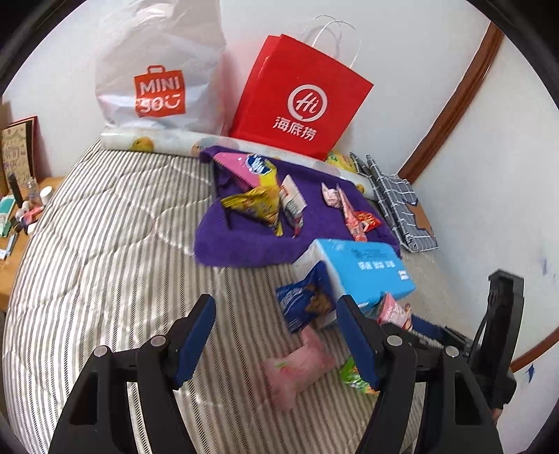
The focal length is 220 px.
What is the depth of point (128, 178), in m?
0.250
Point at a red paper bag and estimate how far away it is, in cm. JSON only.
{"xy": [300, 105], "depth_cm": 37.3}
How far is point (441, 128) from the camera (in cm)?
54.2
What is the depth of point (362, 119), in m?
0.536
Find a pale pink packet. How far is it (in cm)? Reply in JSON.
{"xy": [297, 367], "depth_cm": 15.2}
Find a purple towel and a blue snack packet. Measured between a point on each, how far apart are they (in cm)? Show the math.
Purple towel: at (245, 244), depth: about 21.9 cm
Blue snack packet: at (304, 300), depth: about 20.4 cm
Gap across the image: about 8.1 cm
Depth gap = 21.9 - 20.4 = 1.5 cm
Straight-line distance = sqrt(gap across the image^2 + depth gap^2) = sqrt(8.1^2 + 1.5^2) = 8.2 cm
